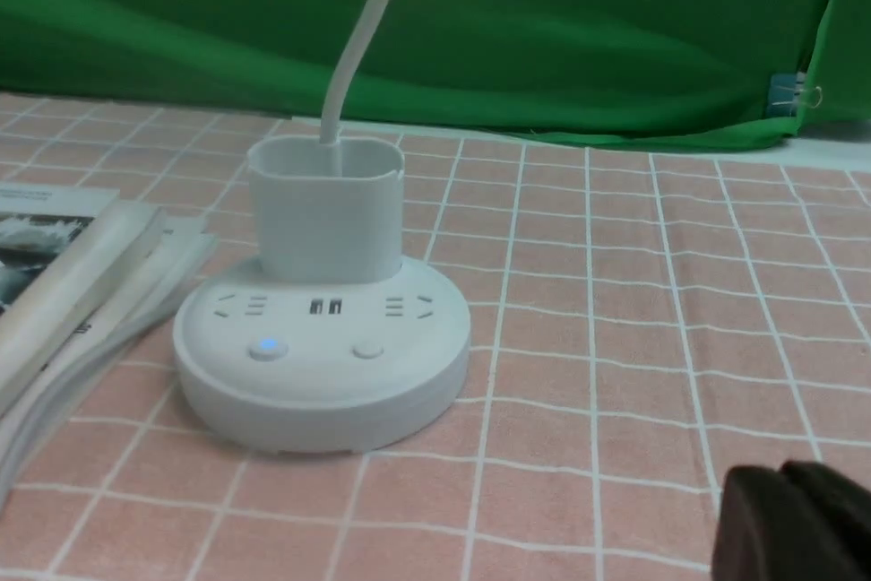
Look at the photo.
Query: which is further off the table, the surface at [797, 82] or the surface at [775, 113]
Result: It's the surface at [797, 82].
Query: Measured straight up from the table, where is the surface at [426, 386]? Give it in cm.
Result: Its height is 2.2 cm.
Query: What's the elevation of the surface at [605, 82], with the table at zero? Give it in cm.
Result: It's 3.7 cm up.
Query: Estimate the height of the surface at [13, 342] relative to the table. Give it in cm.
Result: It's 2.5 cm up.
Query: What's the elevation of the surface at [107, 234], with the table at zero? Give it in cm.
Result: It's 3.3 cm up.
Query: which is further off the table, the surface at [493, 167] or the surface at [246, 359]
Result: It's the surface at [246, 359].
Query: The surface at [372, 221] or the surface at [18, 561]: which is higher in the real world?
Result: It's the surface at [372, 221].
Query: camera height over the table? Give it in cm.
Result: It's 24.3 cm up.
